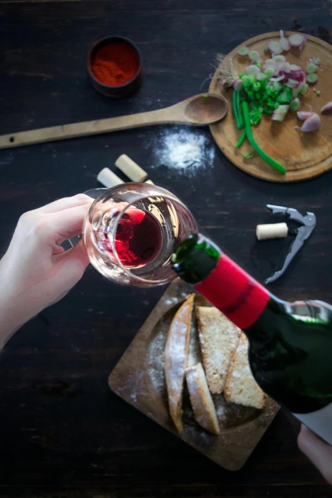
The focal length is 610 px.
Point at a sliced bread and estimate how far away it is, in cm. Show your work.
Position in the image: (177, 359)
Opposite edges: (179, 431), (190, 294)
Span in pixels = √((190 − 179)² + (431 − 294)²) = 137 px
Physical span ≈ 16.1 cm
Distance from the camera = focal length × physical span / span in pixels = 610 × 16.1 / 137 = 71.7 cm
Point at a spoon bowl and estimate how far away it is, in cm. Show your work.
Position in the image: (206, 109)
Opposite edges: (184, 112), (228, 105)
Span in pixels = √((228 − 184)² + (112 − 105)²) = 45 px
Physical span ≈ 5.5 cm
Distance from the camera = focal length × physical span / span in pixels = 610 × 5.5 / 45 = 74.6 cm
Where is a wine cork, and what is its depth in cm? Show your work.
Position in the image: (131, 168)
Opposite edges: (117, 158), (145, 179)
Span in pixels = √((145 − 117)² + (179 − 158)²) = 35 px
Physical span ≈ 4.4 cm
Distance from the camera = focal length × physical span / span in pixels = 610 × 4.4 / 35 = 76.7 cm
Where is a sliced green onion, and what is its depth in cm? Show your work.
Position in the image: (256, 145)
Opposite edges: (242, 102), (280, 172)
Span in pixels = √((280 − 242)² + (172 − 102)²) = 80 px
Physical span ≈ 9.8 cm
Distance from the camera = focal length × physical span / span in pixels = 610 × 9.8 / 80 = 74.7 cm
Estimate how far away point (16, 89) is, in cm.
78.9
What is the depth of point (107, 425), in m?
0.75
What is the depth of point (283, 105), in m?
0.75
